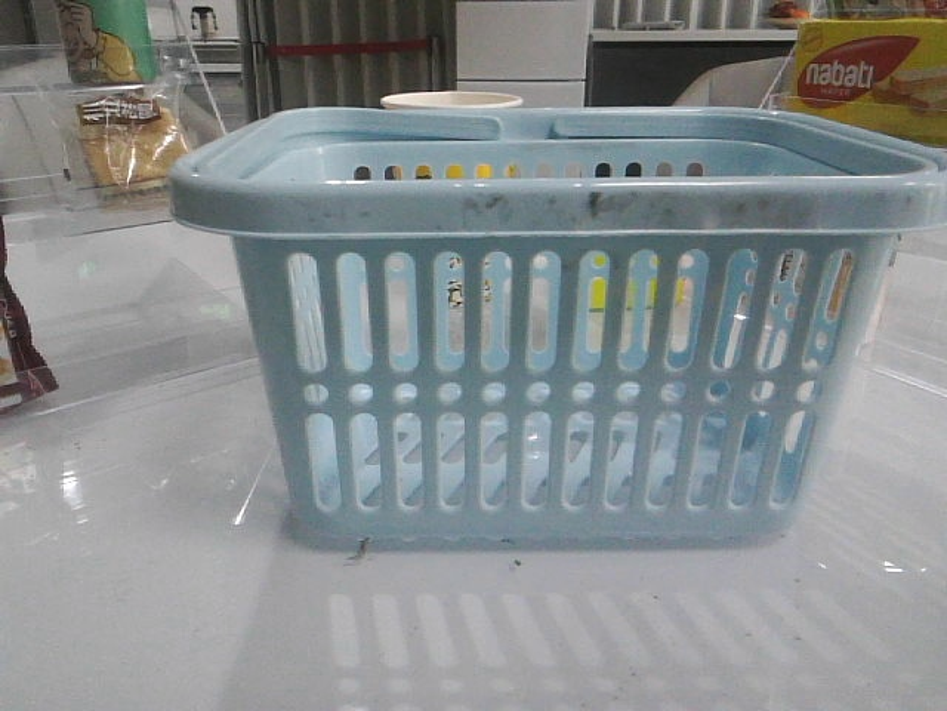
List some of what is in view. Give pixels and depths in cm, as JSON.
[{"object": "yellow nabati wafer box", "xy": [885, 71], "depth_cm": 58.6}, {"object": "green yellow cartoon can", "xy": [102, 42], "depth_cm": 57.1}, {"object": "clear acrylic display shelf", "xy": [894, 94], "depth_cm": 58.3}, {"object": "grey sofa chair", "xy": [749, 82], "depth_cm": 162.6}, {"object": "orange corn snack box", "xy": [838, 294], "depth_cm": 29.4}]
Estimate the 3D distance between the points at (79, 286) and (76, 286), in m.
0.003
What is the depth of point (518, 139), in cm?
46.0
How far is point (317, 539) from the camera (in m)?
0.362
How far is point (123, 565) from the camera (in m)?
0.344
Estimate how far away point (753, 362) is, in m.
0.307
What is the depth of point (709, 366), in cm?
30.6
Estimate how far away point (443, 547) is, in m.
0.358
